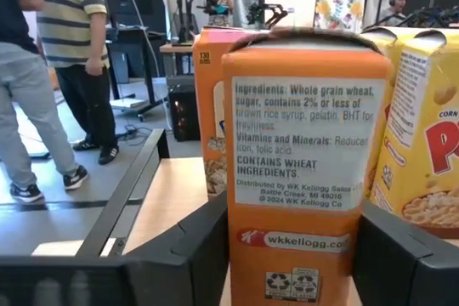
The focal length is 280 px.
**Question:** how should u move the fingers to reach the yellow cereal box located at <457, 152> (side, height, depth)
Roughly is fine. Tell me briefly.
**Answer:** Travel 4 in right, 0 in up and 2 in forward.

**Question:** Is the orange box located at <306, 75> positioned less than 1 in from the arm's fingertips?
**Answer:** no

